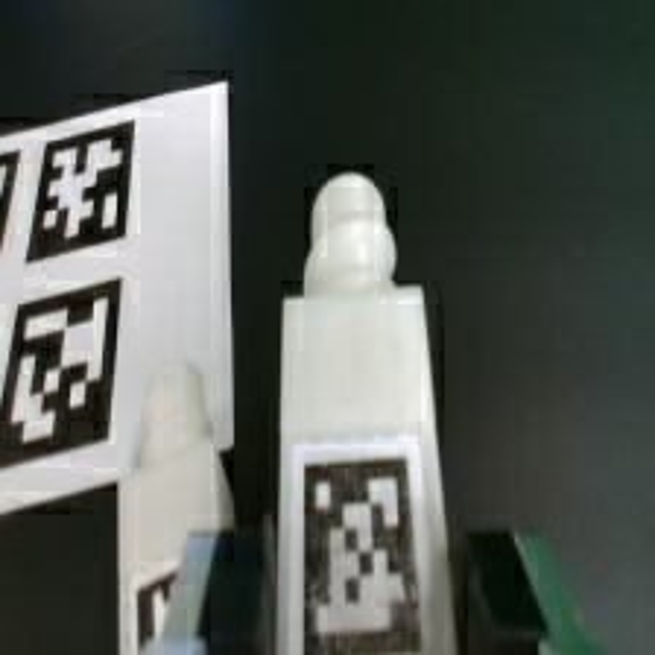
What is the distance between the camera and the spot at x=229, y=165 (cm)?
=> The camera is 23.3 cm from the spot at x=229, y=165.
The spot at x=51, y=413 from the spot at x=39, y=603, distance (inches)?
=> They're about 1.8 in apart.
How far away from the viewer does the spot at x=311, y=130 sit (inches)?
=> That's 9.4 in.
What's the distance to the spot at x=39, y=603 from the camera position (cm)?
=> The spot at x=39, y=603 sits about 16.3 cm away.
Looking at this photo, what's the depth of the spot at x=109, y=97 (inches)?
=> Looks like 10.1 in.
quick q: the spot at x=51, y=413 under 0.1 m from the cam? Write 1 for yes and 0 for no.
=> 0
